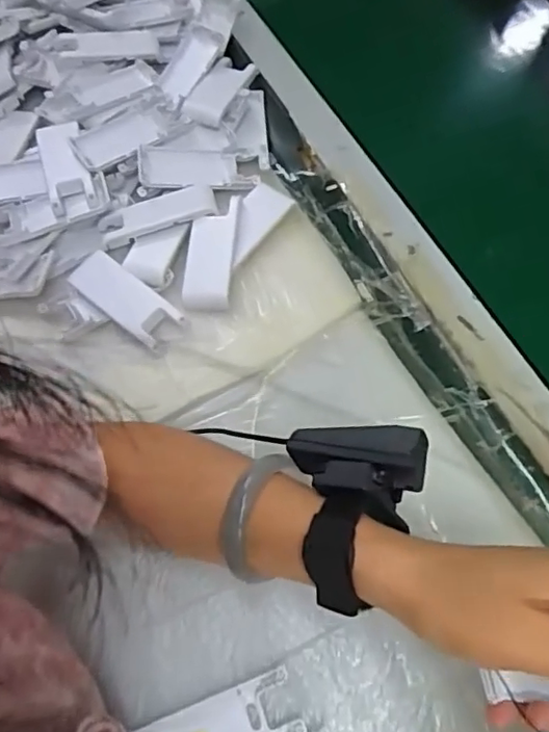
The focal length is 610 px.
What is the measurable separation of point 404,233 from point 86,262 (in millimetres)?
274

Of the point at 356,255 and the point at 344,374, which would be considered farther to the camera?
the point at 356,255

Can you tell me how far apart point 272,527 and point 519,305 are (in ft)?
1.89

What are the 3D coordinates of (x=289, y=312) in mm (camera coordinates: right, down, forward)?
(12, -43, 484)

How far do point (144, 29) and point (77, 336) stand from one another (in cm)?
35.7

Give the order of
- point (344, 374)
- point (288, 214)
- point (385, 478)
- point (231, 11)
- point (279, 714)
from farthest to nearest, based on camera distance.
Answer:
point (231, 11), point (288, 214), point (344, 374), point (279, 714), point (385, 478)

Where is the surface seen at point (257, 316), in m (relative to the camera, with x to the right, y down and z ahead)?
(-0.014, -0.039, 0.483)

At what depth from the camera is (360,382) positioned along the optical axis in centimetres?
46.5

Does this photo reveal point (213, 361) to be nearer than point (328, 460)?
No

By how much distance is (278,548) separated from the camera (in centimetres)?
34.1

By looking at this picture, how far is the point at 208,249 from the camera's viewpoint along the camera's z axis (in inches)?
19.67

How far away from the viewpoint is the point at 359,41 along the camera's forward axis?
3.070 ft

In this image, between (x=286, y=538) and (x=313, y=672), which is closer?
(x=286, y=538)

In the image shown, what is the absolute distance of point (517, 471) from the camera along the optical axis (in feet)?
1.45

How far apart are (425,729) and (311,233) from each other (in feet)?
1.20

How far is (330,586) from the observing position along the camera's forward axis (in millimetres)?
302

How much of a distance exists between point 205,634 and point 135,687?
52mm

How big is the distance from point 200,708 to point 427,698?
138mm

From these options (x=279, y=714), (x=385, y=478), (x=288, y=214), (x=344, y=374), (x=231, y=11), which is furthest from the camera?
(x=231, y=11)

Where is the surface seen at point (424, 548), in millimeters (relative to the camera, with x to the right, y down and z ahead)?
(71, 86, 292)

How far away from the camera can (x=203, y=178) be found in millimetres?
527

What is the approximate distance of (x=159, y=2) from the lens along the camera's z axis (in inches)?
25.07

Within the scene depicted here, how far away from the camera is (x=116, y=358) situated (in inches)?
18.71
